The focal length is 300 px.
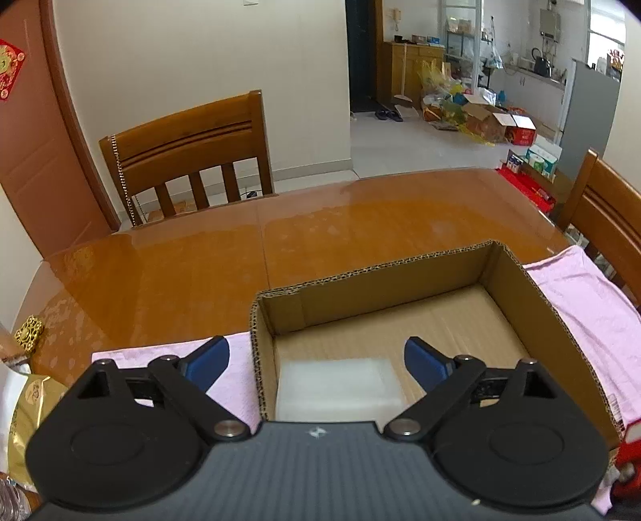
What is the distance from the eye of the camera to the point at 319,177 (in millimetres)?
2037

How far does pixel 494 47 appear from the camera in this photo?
2631 mm

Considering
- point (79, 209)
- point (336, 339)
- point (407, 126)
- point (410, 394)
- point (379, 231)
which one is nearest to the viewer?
point (410, 394)

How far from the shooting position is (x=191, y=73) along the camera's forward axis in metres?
1.36

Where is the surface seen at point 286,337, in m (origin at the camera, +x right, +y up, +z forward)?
(-0.029, -0.064, 0.276)

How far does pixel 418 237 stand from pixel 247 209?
25.9cm

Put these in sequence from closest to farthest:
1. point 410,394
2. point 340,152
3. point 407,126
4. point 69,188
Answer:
point 410,394, point 69,188, point 340,152, point 407,126

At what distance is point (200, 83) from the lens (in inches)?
55.96

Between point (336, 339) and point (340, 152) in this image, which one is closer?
point (336, 339)

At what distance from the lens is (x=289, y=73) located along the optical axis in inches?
59.76

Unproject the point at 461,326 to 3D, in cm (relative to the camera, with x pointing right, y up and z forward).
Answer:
(14.4, -5.7, 27.0)

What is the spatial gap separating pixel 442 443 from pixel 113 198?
2344 mm

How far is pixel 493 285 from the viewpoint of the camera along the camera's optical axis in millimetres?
282

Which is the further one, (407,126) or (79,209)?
(407,126)

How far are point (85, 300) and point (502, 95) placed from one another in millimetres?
4996

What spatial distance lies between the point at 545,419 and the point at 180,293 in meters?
0.36

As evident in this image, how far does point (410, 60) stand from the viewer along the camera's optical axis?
2.74m

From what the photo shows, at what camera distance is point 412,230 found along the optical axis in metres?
0.39

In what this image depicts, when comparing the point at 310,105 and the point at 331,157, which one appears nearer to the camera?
the point at 310,105

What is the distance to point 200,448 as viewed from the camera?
5.2cm

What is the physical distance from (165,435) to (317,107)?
1987 mm

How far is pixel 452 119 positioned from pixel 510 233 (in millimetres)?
3108

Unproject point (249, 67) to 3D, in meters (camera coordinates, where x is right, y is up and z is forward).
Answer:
(-0.397, 1.190, 1.431)
